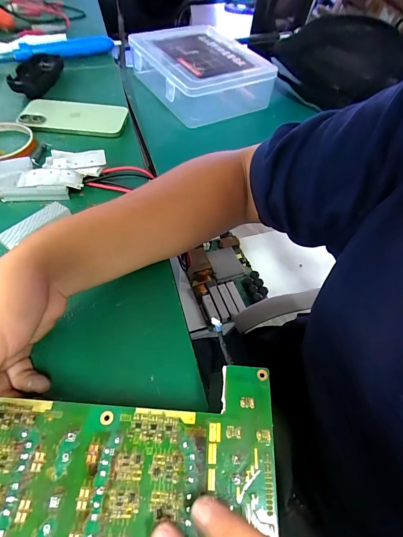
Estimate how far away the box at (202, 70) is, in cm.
48.6
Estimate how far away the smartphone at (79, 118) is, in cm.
42.5
